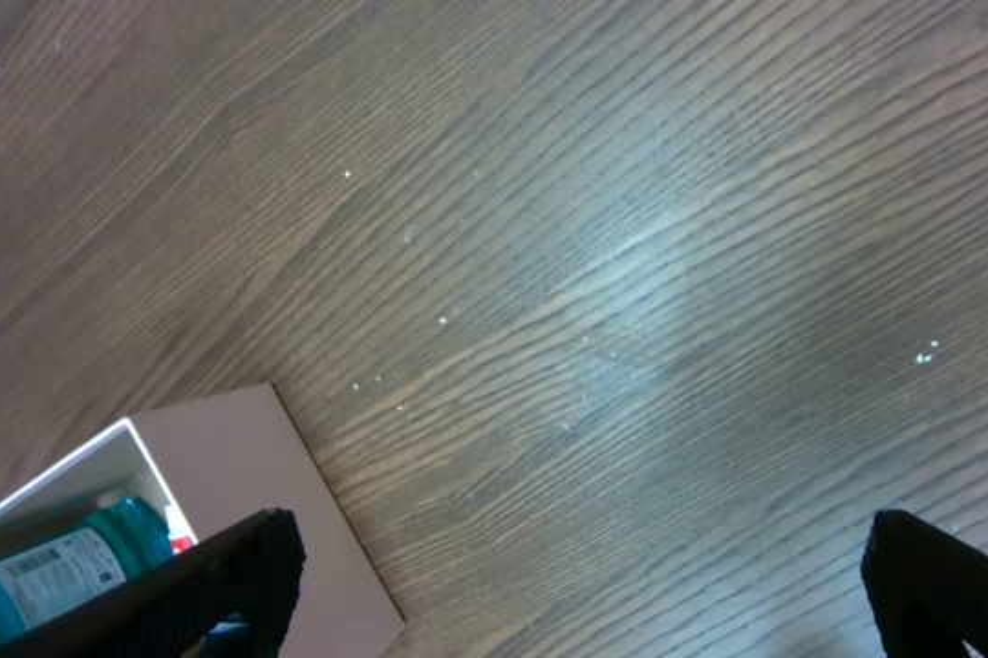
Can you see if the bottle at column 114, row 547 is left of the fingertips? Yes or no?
yes
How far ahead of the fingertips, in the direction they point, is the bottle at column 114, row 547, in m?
0.218m
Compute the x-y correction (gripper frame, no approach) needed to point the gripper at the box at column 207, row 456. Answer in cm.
left by 20.3cm / down by 12.7cm
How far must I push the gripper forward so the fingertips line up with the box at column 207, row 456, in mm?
191mm
